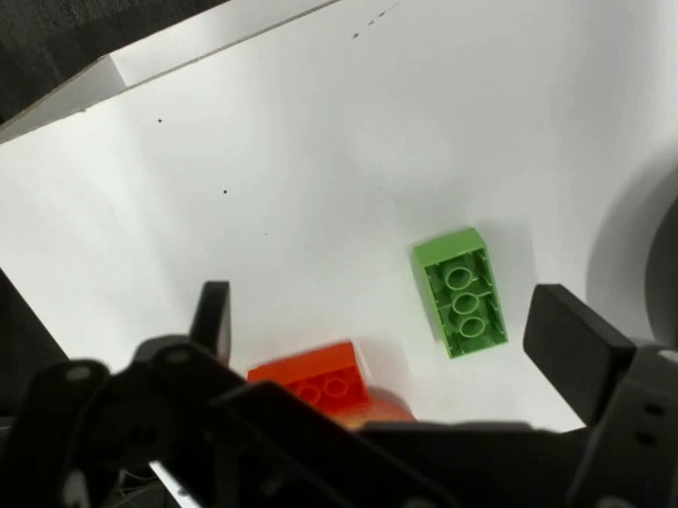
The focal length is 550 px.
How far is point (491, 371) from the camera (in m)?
0.331
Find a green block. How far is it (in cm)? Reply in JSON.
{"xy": [449, 259], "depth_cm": 26.5}
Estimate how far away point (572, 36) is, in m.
0.234
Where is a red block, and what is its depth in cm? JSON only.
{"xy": [319, 375], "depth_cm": 30.3}
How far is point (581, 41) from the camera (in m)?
0.235
